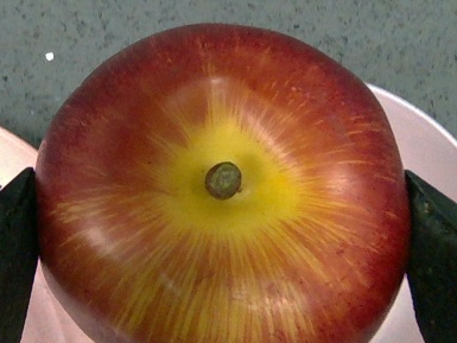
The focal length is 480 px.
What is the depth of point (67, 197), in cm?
8.4
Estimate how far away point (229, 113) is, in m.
0.083
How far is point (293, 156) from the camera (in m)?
0.080
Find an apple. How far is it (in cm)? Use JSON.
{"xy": [243, 96], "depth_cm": 8.3}
